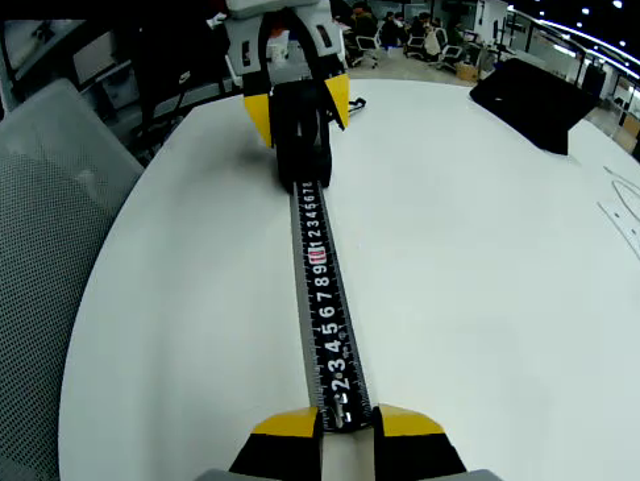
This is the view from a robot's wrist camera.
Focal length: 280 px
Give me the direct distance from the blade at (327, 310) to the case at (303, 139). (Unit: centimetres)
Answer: Approx. 13.1 centimetres
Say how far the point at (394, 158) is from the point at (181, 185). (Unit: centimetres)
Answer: Approx. 22.4 centimetres
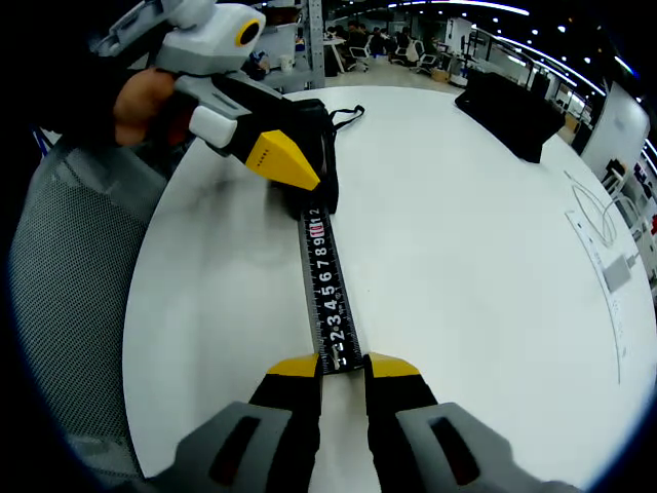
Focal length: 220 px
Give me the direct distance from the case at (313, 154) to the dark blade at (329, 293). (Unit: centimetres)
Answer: Approx. 9.5 centimetres
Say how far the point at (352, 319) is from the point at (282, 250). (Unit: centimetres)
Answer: Approx. 7.9 centimetres
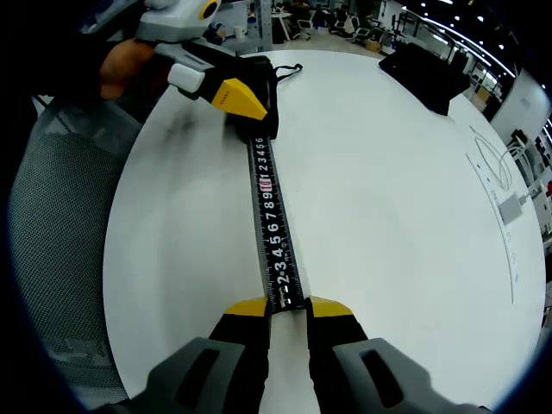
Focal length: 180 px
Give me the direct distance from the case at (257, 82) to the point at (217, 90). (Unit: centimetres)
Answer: Approx. 3.8 centimetres
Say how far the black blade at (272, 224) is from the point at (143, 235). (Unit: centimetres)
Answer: Approx. 13.7 centimetres
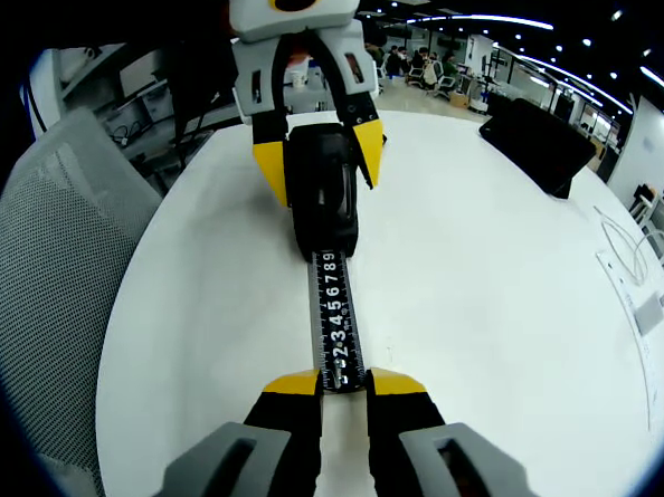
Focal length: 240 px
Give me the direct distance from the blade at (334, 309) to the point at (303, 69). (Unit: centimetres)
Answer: Approx. 118.6 centimetres
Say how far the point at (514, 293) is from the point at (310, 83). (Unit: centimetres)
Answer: Approx. 117.7 centimetres
